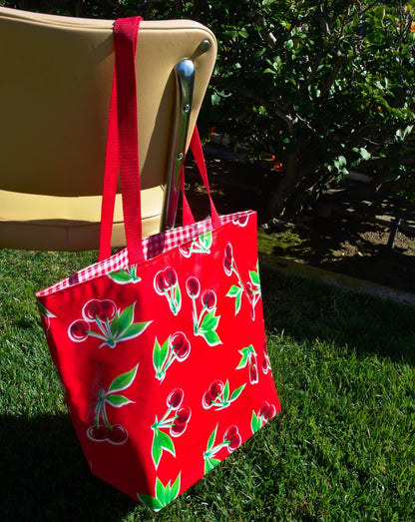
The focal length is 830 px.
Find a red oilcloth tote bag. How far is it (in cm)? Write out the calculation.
Position in the image: (161, 329)
Opposite edges: (137, 18), (169, 501)
Size in the image = sqrt((169 - 137)^2 + (501 - 18)^2) = 484 px
Actual size: about 63.4 cm
Distance from the camera = focal length * actual size / size in the image = 830 * 63.4 / 484 = 108.7 cm
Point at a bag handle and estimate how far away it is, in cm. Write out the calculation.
Position in the image: (130, 151)
Opposite edges: (124, 19), (138, 262)
Size in the image = sqrt((138 - 124)^2 + (262 - 19)^2) = 243 px
Actual size: about 31.3 cm
Distance from the camera = focal length * actual size / size in the image = 830 * 31.3 / 243 = 106.9 cm
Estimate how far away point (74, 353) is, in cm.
101.7
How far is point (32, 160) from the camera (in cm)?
112.2
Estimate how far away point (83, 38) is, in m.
1.004
